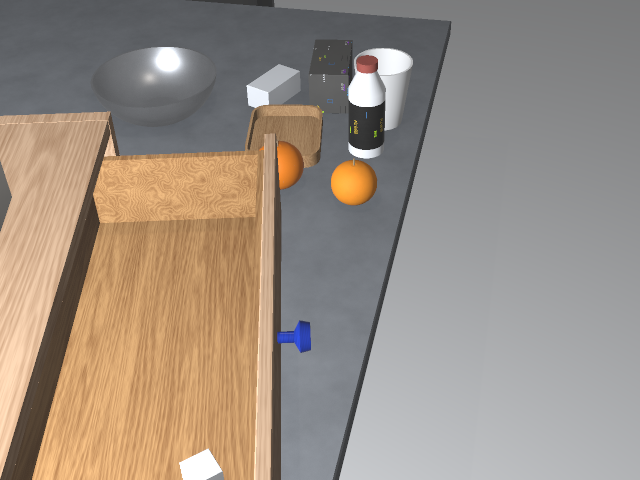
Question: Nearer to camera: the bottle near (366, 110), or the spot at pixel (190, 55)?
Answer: The bottle near (366, 110).

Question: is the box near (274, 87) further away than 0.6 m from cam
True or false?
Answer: True.

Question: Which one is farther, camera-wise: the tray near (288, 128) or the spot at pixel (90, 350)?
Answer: The tray near (288, 128).

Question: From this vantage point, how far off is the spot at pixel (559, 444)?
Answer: 1.64 m.

